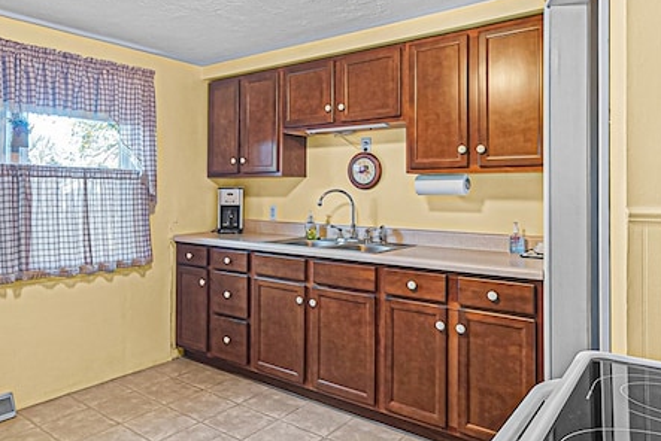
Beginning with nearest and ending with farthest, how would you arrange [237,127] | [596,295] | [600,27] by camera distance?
[600,27], [596,295], [237,127]

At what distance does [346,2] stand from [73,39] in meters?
1.73

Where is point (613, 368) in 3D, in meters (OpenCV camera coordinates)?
(0.61, 0.32, 1.20)

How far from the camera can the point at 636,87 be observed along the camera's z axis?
136 cm

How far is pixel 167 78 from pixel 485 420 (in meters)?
2.99

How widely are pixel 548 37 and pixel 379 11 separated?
0.88 meters

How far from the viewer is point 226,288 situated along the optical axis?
339 centimetres

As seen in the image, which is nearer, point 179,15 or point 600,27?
point 600,27

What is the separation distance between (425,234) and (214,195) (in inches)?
70.3

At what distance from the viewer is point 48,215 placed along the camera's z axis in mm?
2852

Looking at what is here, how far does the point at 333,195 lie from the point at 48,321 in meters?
2.02

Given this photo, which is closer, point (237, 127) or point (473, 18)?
point (473, 18)

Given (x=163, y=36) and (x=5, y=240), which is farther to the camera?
(x=163, y=36)

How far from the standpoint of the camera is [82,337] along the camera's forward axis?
311 centimetres

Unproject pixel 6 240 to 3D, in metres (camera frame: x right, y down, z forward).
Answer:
(-1.82, 0.11, 2.65)

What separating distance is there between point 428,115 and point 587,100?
0.79 metres

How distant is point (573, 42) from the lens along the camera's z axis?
92.8 inches

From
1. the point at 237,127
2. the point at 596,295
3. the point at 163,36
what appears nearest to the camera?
the point at 596,295

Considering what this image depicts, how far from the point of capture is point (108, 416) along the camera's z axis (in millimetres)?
2762

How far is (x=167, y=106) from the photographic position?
3613 mm

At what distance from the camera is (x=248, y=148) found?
363cm

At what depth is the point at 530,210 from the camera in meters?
2.90

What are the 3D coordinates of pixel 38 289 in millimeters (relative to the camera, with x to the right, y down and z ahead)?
(-1749, 416, 2860)
